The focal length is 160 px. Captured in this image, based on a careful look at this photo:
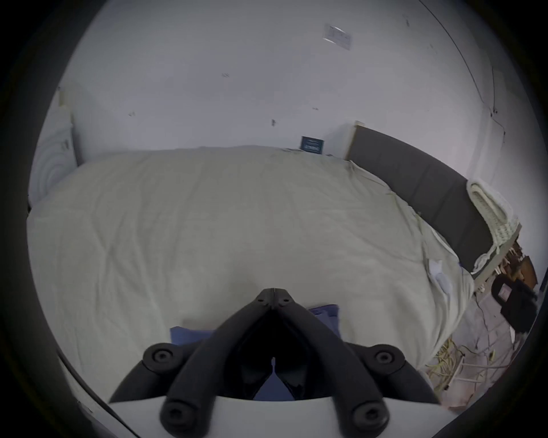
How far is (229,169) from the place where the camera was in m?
0.616

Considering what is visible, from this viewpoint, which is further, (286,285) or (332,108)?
(332,108)

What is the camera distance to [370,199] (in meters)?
0.607

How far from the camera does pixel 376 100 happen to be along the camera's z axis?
2.939ft

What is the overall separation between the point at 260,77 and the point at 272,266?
3.432 ft

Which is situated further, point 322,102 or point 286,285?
point 322,102

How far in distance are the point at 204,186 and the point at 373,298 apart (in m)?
0.553

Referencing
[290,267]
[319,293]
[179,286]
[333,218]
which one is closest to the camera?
[179,286]

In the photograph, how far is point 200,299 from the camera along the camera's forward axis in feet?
0.741

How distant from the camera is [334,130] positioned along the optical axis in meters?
1.037

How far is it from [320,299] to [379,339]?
0.486 feet

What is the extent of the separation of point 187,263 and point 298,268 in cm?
21.4

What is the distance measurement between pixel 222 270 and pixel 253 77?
41.23 inches

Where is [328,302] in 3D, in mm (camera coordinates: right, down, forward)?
(99, 152, 262)

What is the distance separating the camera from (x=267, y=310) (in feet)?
0.264

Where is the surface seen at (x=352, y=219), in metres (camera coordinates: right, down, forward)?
(0.244, 0.001, 0.471)

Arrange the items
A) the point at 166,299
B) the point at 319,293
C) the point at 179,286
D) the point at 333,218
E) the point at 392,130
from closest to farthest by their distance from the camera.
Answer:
the point at 166,299 < the point at 179,286 < the point at 319,293 < the point at 333,218 < the point at 392,130

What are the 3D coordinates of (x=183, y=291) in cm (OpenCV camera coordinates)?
(-15.3, 12.1, 22.9)

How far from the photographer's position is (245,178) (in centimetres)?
57.3

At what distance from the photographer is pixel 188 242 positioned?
12.06 inches

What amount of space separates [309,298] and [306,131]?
1.082 m

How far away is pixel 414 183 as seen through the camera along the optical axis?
56.7 centimetres

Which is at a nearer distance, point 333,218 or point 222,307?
point 222,307
